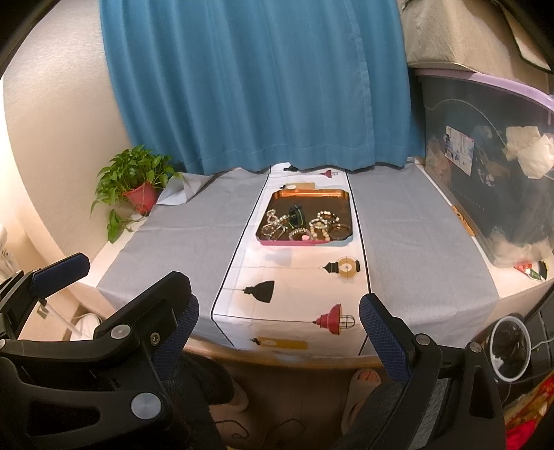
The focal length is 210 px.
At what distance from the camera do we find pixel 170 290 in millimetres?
79

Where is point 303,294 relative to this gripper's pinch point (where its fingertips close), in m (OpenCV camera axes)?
(0.051, 0.086, 0.287)

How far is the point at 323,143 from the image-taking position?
754 millimetres

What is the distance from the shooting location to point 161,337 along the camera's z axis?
0.06m

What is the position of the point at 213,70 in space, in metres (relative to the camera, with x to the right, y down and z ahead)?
(-0.260, -0.661, 0.645)

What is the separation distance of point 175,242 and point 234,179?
0.41m

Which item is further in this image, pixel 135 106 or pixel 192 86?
pixel 135 106

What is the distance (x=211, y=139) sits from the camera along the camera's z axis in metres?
0.82

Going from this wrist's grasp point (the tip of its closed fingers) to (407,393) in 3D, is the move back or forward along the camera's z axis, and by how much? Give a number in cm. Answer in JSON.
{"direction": "back", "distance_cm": 8.4}

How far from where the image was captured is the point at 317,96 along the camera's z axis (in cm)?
63.8

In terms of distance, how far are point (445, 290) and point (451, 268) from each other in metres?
0.07

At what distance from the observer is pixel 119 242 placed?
28.31 inches

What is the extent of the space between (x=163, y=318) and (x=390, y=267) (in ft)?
1.52

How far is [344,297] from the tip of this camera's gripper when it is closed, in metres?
0.31

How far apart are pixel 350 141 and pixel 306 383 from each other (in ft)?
3.05

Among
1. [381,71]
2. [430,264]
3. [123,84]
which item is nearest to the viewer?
[430,264]

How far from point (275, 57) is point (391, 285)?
78.3 cm

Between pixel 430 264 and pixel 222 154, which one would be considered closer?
pixel 430 264

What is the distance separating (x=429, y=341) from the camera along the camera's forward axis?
0.07 m

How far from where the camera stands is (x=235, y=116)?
75.7cm

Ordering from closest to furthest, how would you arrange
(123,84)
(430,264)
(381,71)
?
(430,264) → (381,71) → (123,84)

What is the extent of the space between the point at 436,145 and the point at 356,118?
1.063 feet

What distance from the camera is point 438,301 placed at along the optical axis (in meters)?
0.33

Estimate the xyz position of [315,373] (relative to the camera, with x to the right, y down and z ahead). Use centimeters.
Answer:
(14.9, 55.4, 70.9)

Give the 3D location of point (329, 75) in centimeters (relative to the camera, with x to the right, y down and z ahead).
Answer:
(17.5, -53.8, 56.3)

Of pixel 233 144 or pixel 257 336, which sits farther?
pixel 233 144

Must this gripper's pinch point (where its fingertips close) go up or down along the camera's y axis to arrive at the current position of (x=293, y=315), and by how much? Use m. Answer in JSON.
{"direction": "down", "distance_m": 0.118}
